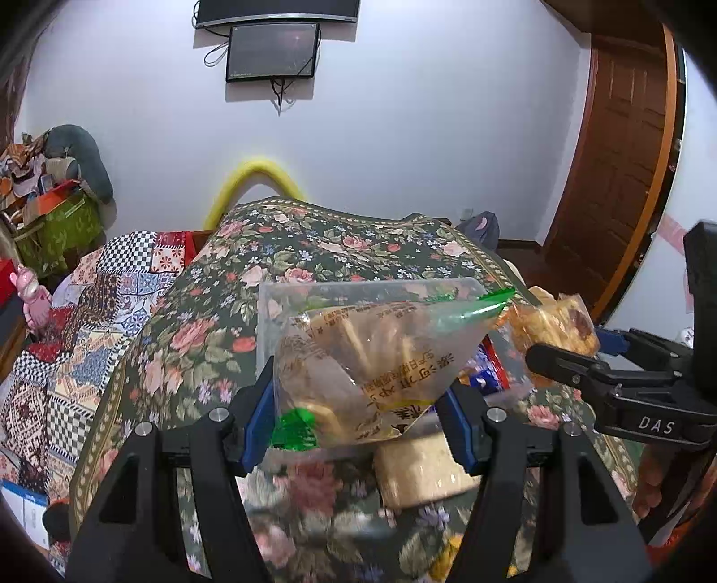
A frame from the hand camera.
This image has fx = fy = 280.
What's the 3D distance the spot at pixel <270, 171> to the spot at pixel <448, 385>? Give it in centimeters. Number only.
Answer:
136.4
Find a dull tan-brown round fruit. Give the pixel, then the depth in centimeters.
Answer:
no dull tan-brown round fruit visible
